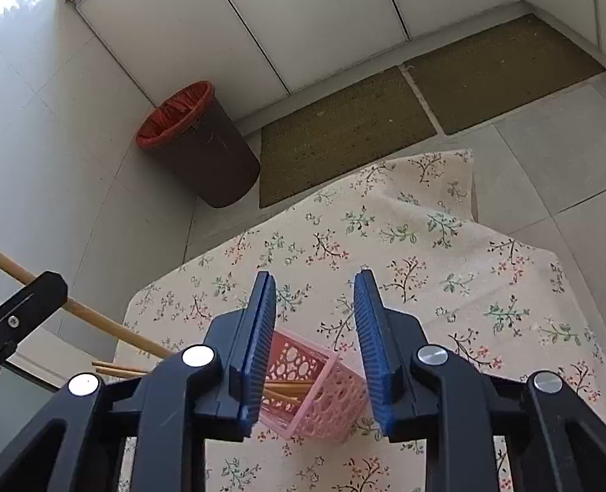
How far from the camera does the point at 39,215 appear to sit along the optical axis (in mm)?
640

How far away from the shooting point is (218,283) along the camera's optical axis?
529 millimetres

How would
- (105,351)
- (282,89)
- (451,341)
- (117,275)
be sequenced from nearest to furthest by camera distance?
(451,341)
(105,351)
(117,275)
(282,89)

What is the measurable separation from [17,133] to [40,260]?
0.27 m

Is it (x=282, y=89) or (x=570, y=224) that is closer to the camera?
(x=570, y=224)

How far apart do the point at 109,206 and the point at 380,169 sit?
0.67 m

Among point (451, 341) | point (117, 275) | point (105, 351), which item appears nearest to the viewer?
point (451, 341)

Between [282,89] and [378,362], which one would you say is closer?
[378,362]

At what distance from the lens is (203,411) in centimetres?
7.2

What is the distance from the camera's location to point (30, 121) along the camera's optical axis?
65.1 cm

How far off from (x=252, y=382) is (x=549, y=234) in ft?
2.23

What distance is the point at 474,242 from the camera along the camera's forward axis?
38.2 cm

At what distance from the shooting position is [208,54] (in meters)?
1.00

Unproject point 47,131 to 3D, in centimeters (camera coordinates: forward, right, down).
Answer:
(69.6, -58.1, -23.5)

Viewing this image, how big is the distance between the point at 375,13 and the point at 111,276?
975mm

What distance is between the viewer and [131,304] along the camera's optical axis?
61.2cm

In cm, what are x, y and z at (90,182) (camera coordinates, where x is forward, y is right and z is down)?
(80.2, -50.5, -13.4)

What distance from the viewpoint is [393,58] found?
1.05 m

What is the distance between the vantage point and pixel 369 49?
40.12 inches

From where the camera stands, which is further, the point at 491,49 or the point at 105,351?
the point at 491,49

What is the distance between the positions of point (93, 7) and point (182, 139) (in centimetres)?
51.9

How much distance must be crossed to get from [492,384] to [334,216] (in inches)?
16.45

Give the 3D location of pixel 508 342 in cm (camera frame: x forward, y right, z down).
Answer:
(30.7, 18.5, 9.5)
